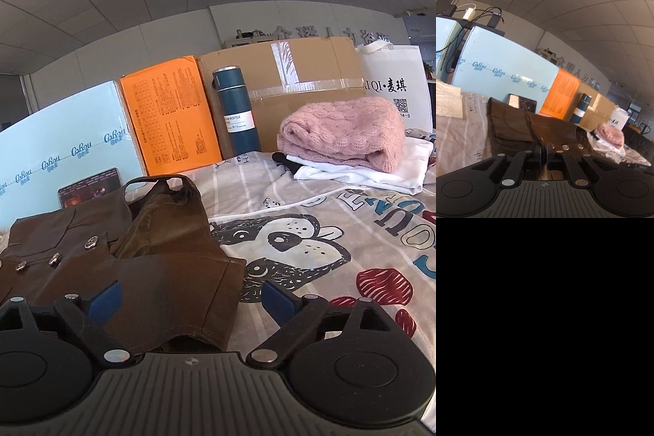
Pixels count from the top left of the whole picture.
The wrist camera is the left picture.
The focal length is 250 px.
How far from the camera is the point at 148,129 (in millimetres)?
588

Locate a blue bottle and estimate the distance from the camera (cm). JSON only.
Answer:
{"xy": [237, 110], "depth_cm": 49.8}

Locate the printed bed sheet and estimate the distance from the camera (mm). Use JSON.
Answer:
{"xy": [349, 241], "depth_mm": 209}

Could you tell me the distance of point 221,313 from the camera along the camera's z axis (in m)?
0.148

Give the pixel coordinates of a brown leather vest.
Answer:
(145,269)

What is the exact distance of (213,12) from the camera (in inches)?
116.90

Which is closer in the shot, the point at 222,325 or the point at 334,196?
the point at 222,325

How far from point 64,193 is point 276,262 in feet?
1.734

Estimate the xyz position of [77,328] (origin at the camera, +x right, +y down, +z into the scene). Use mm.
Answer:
(-43, 34, 63)

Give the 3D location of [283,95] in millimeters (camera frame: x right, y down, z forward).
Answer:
(164, -294, 542)

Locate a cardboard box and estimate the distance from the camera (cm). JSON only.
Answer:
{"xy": [299, 73], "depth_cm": 51.1}

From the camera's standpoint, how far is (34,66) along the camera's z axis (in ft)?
8.739

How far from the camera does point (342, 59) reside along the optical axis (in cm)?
47.6

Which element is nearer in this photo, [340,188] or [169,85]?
[340,188]

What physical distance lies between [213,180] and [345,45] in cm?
50.5

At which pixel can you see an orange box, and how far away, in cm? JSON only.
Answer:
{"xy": [171, 120], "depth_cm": 57.8}

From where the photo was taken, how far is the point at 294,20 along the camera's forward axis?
310.4 cm

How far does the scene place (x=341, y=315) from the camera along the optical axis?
3.20 inches

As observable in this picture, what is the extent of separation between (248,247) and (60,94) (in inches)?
172.56

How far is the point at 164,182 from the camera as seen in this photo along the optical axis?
1.189ft

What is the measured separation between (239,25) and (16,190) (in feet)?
13.395
